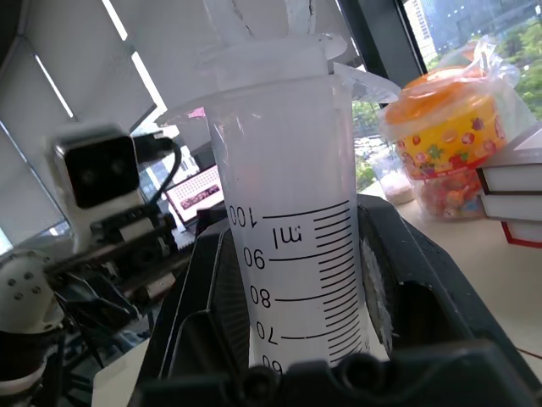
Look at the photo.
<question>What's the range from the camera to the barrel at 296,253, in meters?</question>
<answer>Around 0.076 m</answer>
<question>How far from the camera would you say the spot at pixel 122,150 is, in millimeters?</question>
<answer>Around 193 mm</answer>
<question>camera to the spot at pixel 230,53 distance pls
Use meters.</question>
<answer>Around 0.070 m</answer>
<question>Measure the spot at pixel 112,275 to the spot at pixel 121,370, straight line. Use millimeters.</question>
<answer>Around 515 mm</answer>
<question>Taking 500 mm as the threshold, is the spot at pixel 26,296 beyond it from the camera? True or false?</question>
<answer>False</answer>
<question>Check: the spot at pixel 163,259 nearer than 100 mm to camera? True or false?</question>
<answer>False</answer>
